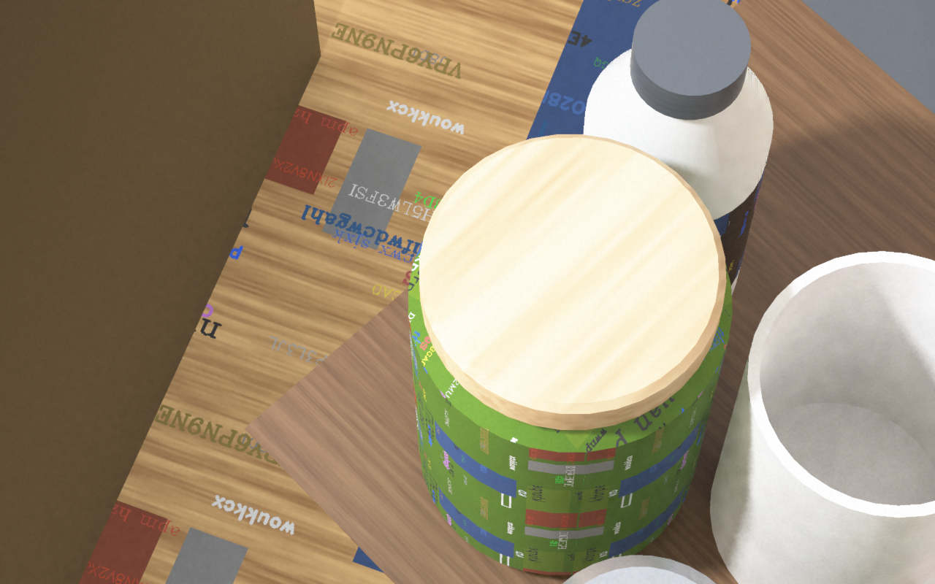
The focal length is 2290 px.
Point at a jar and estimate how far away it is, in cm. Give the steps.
Pixel: (565, 350)
Endpoints: (411, 354), (724, 354)
Size in the image = 724 - 411 = 313 px
Real size: about 7.8 cm
Distance from the camera = focal length * real size / size in the image = 2290 * 7.8 / 313 = 57.1 cm
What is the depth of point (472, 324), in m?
0.556
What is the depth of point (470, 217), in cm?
56.7
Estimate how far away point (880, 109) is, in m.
0.726
